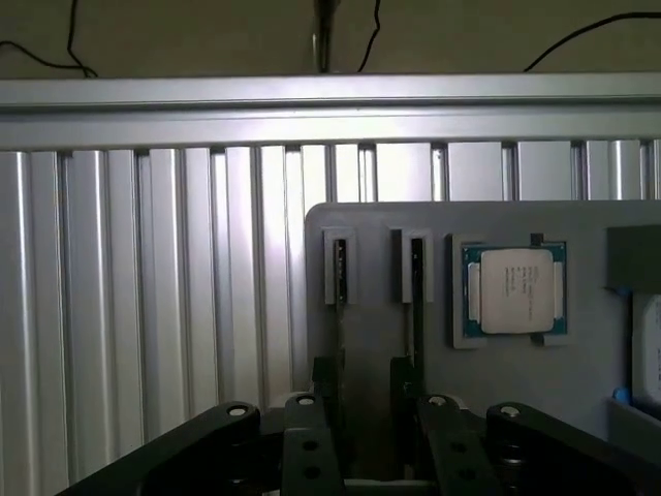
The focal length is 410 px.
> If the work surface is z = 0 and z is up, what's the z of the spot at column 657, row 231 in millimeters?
43 mm
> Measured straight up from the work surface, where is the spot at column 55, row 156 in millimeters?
0 mm
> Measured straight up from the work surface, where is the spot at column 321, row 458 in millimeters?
142 mm
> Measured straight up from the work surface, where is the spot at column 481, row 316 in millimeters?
23 mm
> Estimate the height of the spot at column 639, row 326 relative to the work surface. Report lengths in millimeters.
21 mm
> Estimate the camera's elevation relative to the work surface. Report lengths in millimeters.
221 mm
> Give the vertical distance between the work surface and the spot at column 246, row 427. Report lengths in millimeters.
122 mm
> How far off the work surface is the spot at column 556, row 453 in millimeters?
136 mm
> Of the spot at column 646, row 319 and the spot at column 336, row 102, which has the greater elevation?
The spot at column 646, row 319
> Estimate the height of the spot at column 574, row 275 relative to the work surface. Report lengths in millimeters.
20 mm
